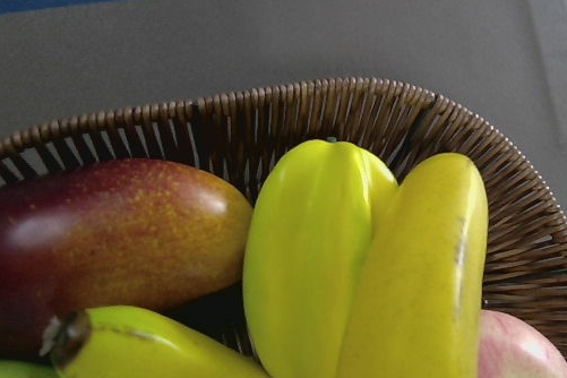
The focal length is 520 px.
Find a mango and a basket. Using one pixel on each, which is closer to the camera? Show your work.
Mango: pixel (146, 233), depth: about 17.8 cm
Basket: pixel (232, 135), depth: about 22.0 cm
Compare the depths: 17.8 < 22.0
Answer: mango
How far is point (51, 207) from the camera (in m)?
0.17
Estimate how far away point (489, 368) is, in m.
0.19
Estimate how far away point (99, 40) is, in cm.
24.0
